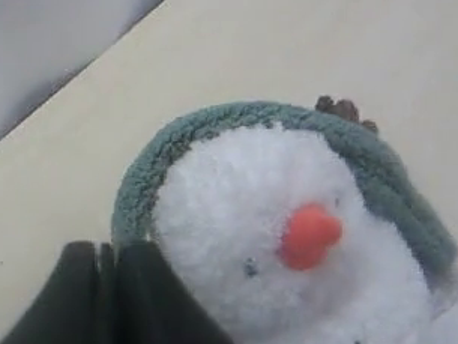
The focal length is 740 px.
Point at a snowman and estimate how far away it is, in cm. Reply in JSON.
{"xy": [296, 256], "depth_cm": 33.2}
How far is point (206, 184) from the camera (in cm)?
34.4
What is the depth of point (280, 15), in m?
0.709
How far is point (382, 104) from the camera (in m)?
0.596
